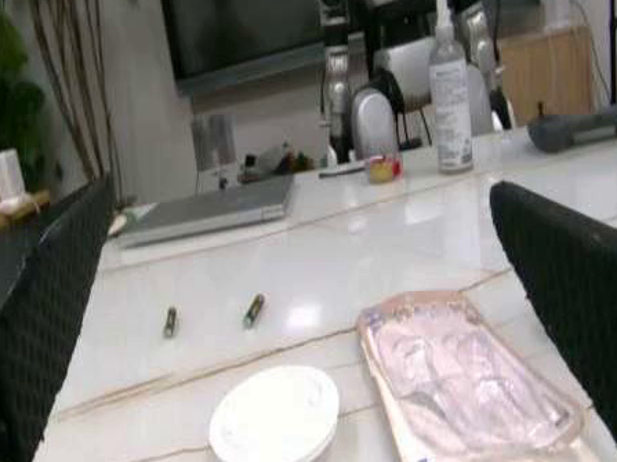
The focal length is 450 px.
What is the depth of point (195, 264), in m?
0.663
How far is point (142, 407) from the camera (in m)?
0.400
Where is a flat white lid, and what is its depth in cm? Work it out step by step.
Location: (276, 418)
Edges: (219, 458), (334, 385)
Span in the image = √((334 − 219)² + (458 − 385)²) = 136 px
Real span ≈ 9.6 cm
Depth = focal length × real span ÷ span in the image = 450 × 9.6 ÷ 136 = 31.8 cm
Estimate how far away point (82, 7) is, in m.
2.623
